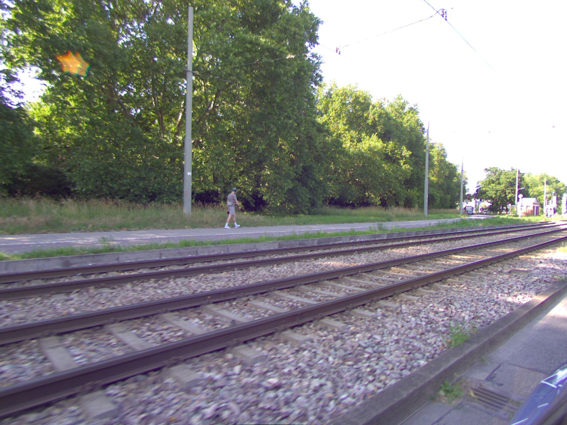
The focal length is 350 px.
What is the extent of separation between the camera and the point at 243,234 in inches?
504

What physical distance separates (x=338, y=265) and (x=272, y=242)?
325 centimetres

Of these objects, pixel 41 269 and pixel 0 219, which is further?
pixel 0 219

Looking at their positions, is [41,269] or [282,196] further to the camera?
[282,196]

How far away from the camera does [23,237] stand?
9.61 meters

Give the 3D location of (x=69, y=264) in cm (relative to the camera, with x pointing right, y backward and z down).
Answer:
(-438, -703, 102)

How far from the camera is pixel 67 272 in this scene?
6332mm

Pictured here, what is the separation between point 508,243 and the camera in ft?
50.9

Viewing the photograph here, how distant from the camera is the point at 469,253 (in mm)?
11431

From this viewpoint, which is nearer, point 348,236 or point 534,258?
point 534,258

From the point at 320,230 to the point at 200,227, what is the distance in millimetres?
5456

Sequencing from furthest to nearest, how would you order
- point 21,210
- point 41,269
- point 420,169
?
point 420,169 > point 21,210 > point 41,269

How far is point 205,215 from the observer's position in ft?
51.8

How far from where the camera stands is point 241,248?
10.1 meters

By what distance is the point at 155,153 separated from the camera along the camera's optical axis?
22883 millimetres

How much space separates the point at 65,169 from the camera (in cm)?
2805

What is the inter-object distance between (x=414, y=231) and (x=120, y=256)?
1459cm

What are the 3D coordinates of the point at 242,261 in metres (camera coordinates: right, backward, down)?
(-1.00, -8.46, 1.14)

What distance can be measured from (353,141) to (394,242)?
141 feet

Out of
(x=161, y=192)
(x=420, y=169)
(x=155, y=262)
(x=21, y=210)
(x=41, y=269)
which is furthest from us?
(x=420, y=169)

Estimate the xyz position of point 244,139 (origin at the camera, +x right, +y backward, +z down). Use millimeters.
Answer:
(-2621, -23564, -4758)

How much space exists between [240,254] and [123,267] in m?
3.03

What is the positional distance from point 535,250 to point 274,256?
954cm
